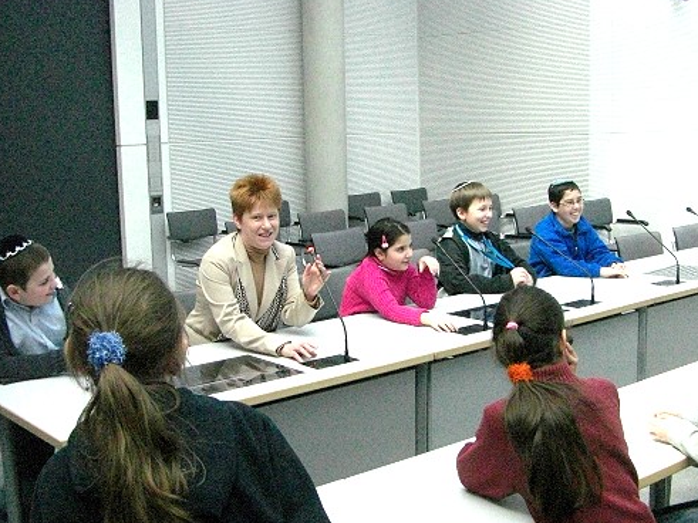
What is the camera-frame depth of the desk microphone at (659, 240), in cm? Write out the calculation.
Opposite edges: (629, 209), (680, 283)
True size parallel to the image plane: about 45.9 cm
Size in the image = sqrt((680 - 629)^2 + (283 - 209)^2) = 90 px
Focal length: about 990 px
Distance = focal length * true size / size in the image = 990 * 45.9 / 90 = 504.9 cm
